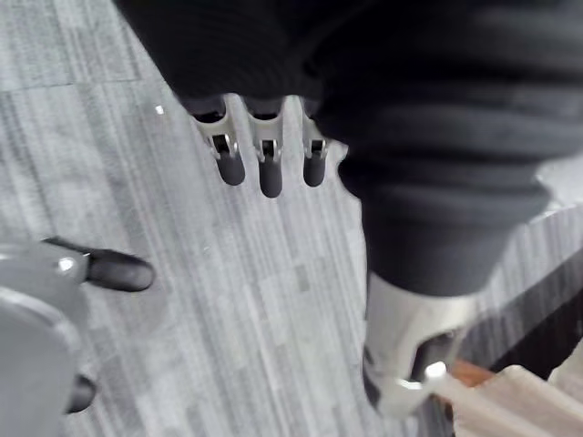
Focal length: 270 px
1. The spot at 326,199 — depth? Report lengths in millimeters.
Looks like 752 millimeters.
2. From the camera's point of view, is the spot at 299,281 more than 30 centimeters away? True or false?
true
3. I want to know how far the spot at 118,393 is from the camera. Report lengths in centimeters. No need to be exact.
Close to 51 centimeters.
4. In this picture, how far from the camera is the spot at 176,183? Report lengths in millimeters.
The camera is 565 millimeters from the spot at 176,183.
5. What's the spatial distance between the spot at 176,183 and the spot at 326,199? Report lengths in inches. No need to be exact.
Around 15 inches, point to point.
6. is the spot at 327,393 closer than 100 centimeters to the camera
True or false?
true
